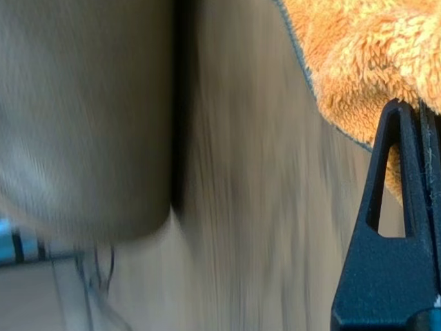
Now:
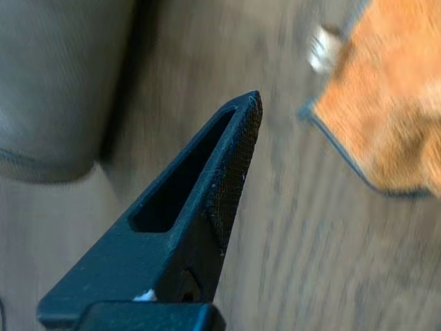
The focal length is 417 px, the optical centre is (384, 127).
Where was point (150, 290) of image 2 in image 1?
on the gripper
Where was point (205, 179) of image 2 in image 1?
on the gripper
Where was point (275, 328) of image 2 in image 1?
out of view
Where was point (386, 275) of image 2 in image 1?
out of view
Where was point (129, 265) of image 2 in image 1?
on the gripper
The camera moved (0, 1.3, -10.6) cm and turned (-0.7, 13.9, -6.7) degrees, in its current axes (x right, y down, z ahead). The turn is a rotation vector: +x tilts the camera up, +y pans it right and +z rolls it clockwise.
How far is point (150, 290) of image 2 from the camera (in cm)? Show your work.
Match in image 1: it moves with the camera, so can't triangulate
Depth by eye ≈ 6.5 cm
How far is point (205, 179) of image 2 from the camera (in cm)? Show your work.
Match in image 1: it moves with the camera, so can't triangulate
Depth by eye ≈ 8.9 cm
